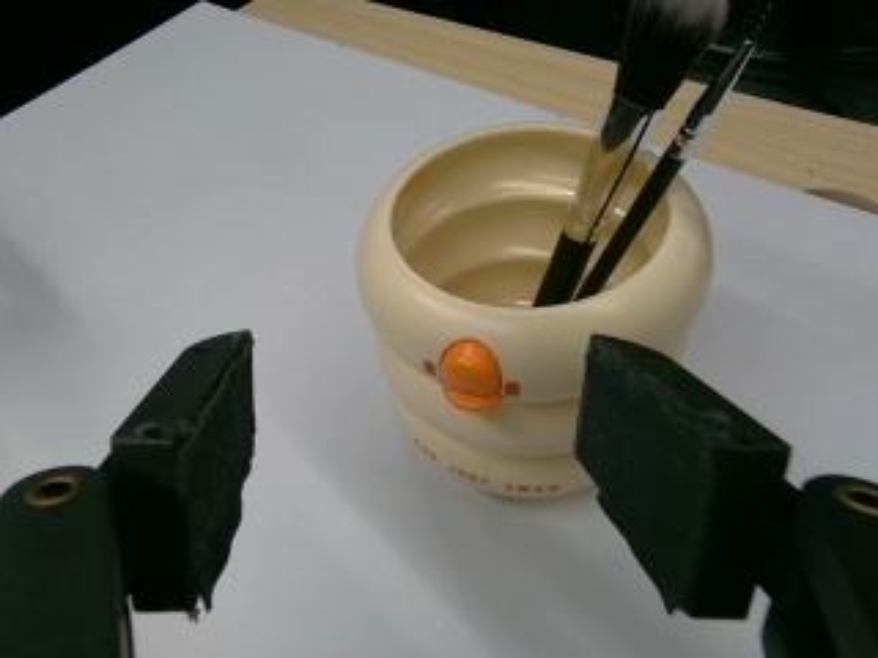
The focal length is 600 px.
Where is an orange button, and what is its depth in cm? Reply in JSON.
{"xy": [470, 371], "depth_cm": 15.4}
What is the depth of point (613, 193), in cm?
18.0
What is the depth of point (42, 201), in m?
0.421
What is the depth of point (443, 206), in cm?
21.1
